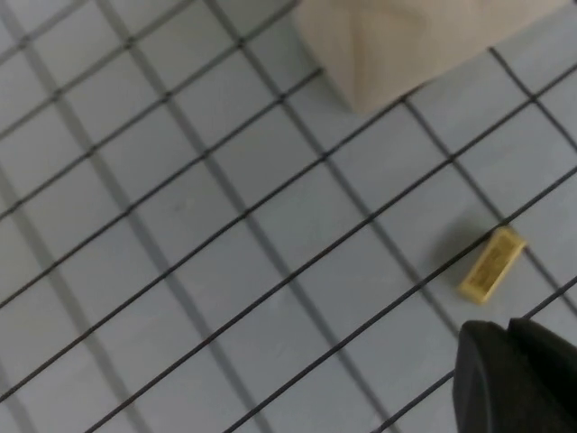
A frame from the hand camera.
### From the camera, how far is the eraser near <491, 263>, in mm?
I'd estimate 258 mm.

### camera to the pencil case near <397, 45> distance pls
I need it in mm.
Roughly 253 mm.

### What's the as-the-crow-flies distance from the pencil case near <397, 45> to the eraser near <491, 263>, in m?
Close to 0.111 m.

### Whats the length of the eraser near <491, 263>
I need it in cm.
Somewhere around 3.9 cm.

